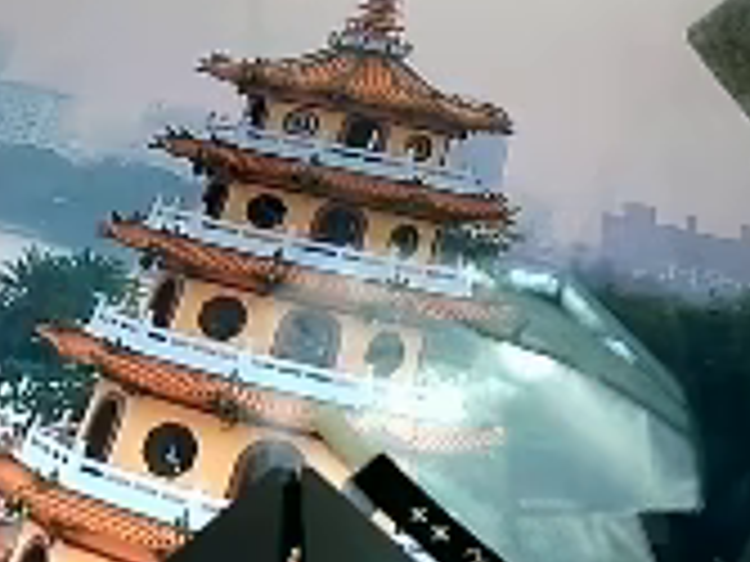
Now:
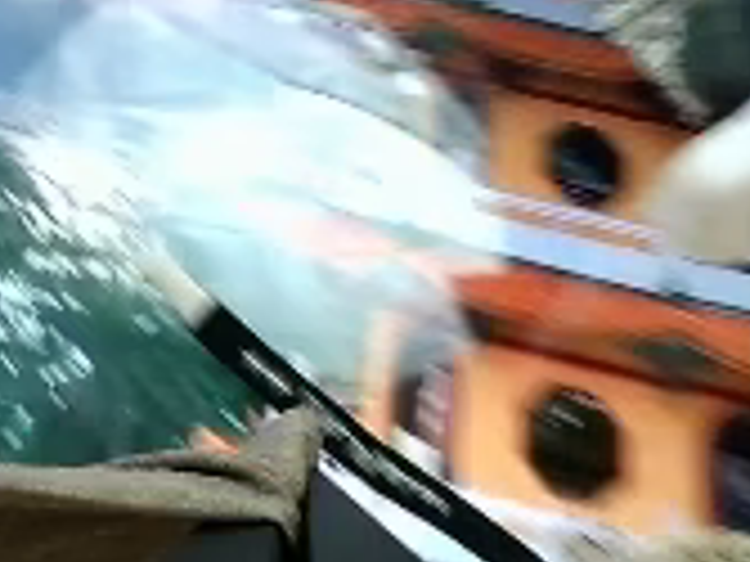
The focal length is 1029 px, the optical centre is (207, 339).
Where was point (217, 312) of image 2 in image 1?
[387, 464]
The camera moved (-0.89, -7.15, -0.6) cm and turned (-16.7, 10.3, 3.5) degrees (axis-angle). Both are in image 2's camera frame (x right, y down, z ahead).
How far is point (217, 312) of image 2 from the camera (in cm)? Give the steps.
Match in image 1: (387, 464)
Lens distortion: small
Without the rotation = (387, 464) rotated by (16.7, -10.3, -3.5) degrees = (198, 156)
Disparity in y = 156 - 312 = -156 px
Pixels from centre = 156 - 339 = -183 px
Depth = (focal length * move down - pixels from centre * move ahead) / disparity = (1029 * (-7.15) - (-183) * (-0.6)) / (-156) = (-7357.35 - 109.8) / (-156) = -7467.15 / (-156) = 47.9 cm
